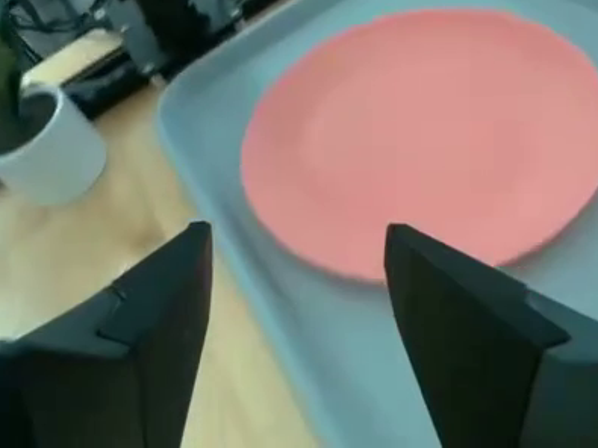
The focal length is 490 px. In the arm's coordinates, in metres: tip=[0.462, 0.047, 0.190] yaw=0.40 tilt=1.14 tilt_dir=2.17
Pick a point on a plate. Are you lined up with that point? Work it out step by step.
Plate: at (432, 130)
Where the gripper would land, going straight down: below the picture
Gap right in the picture ≈ 0.053 m
Gap up in the picture ≈ 0.208 m
Picture right, in the arm's axes = (cos(yaw), sin(yaw)) = (cos(0.40), sin(0.40)) = (0.921, 0.389)
Picture up, in the arm's axes = (-sin(yaw), cos(yaw)) = (-0.389, 0.921)
Move = gap right × picture right + gap up × picture up = 0.053 × (0.921, 0.389) + 0.208 × (-0.389, 0.921) = (-0.032, 0.212) m
New position = tip + move = (0.462, 0.047) + (-0.032, 0.212) = (0.430, 0.259) m
Length of the move = √((-0.032)² + 0.212²) = 0.214 m
Lined up (within 0.02 m)? 0.214 ≥ 0.02, so no
